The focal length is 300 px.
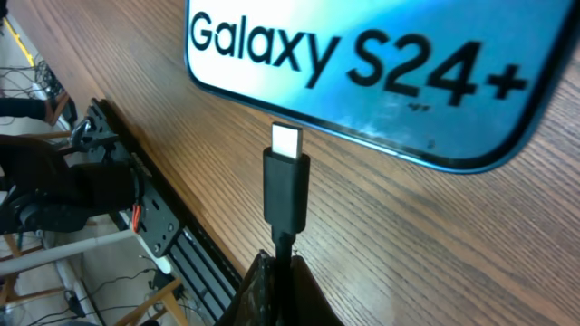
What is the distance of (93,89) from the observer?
456 mm

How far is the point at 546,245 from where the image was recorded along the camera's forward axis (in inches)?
7.80

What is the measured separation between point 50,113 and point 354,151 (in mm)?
2453

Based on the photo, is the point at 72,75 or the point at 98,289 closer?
the point at 72,75

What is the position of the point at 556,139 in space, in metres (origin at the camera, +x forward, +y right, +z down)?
(0.192, 0.178, -0.015)

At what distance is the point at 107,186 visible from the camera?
325mm

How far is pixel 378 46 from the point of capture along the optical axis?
47mm

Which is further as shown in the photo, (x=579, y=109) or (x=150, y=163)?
(x=150, y=163)

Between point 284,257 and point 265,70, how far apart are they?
5.2 cm

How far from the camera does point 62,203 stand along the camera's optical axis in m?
0.27

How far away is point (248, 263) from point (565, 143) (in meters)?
0.29

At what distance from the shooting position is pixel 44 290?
2404 millimetres

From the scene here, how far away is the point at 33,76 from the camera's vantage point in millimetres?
2174

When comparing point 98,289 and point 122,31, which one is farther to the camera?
point 98,289

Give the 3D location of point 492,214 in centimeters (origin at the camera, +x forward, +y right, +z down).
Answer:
(21.2, 14.9, 3.8)

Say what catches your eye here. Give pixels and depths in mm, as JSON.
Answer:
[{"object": "charger", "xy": [285, 185], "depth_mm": 82}]

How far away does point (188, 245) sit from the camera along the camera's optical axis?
34.1 centimetres

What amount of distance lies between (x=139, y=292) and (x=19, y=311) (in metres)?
1.35
